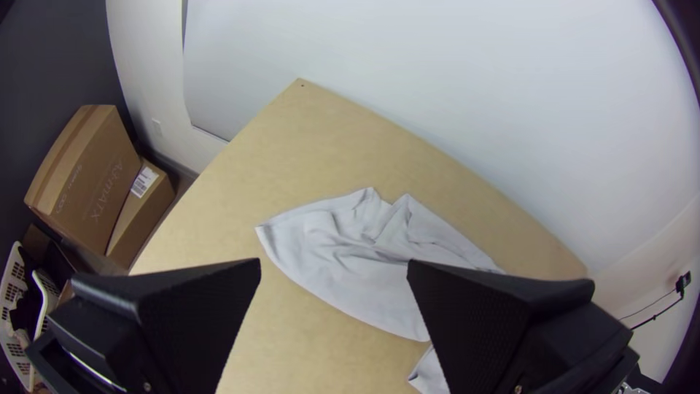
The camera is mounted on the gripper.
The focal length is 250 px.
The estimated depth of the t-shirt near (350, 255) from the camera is 34.4 cm.
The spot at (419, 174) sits 49.2 cm from the camera.
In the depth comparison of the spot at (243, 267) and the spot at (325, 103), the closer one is the spot at (243, 267).
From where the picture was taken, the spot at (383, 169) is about 46.6 cm away.
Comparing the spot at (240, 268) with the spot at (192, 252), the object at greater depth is the spot at (192, 252).
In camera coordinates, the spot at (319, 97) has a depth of 52.8 cm.
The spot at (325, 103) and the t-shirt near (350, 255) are 34.2 cm apart.
